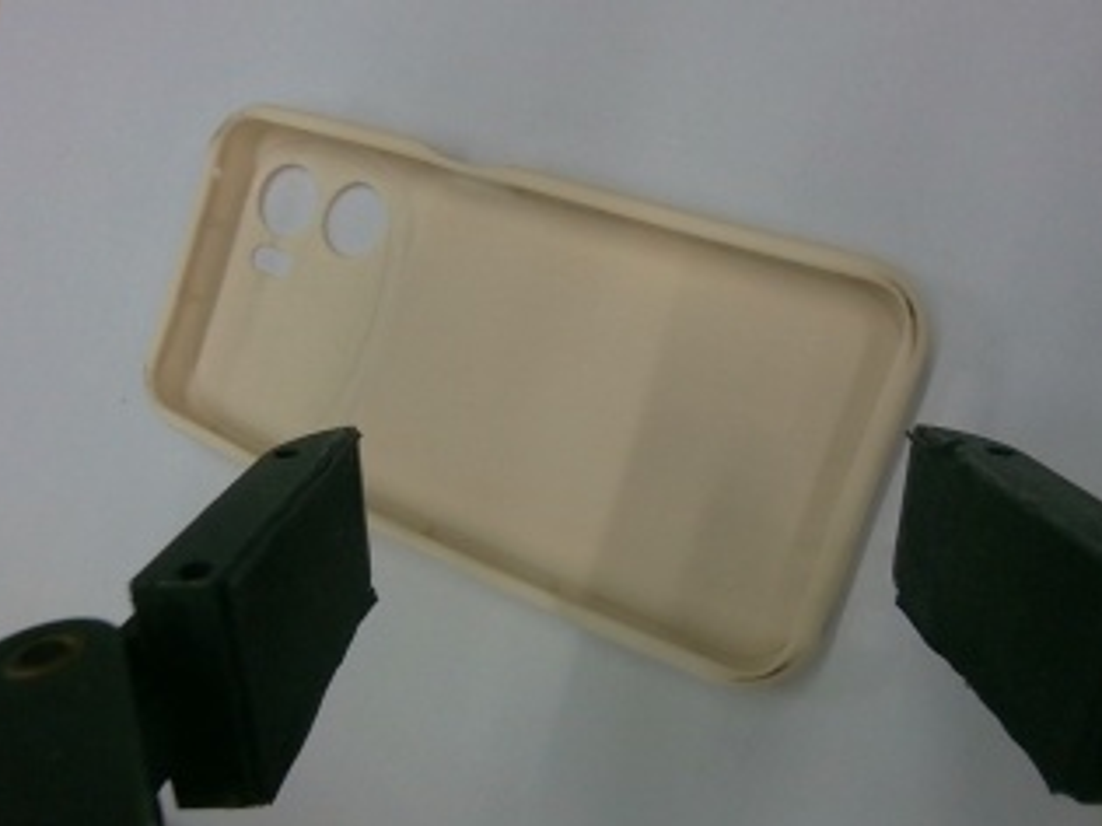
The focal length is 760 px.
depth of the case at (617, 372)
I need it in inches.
I'd estimate 6.1 in.
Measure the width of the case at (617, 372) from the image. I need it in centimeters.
8.4 cm, roughly.
